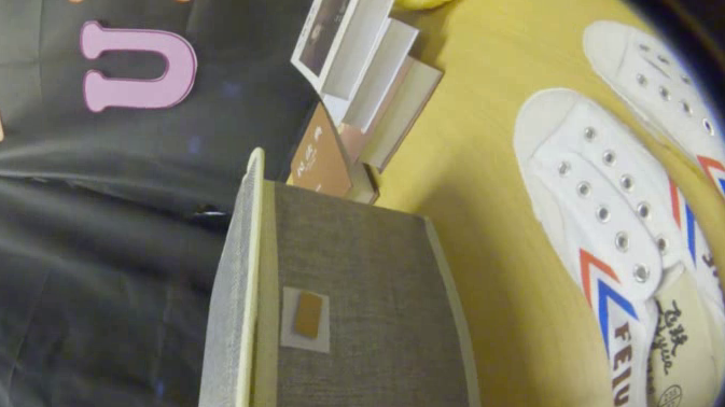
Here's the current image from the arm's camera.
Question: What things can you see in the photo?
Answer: There is a pair of white shoes, a grey fabric box, some books, a pink letter U, a black sheet and a yellow surface.

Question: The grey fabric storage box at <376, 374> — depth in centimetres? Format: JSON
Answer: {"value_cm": 18}

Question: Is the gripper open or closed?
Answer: Can't tell, no gripper is clearly visible

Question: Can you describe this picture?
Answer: A grey fabric box with pale trim sits on a yellow surface beside some books and a pair of white lace-less sneakers with red and blue stripes, with a black sheet bearing a pink letter U next to them.

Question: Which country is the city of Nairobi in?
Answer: Nairobi is in Kenya.

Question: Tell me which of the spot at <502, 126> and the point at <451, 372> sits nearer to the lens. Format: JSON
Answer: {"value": "point at <451, 372>"}

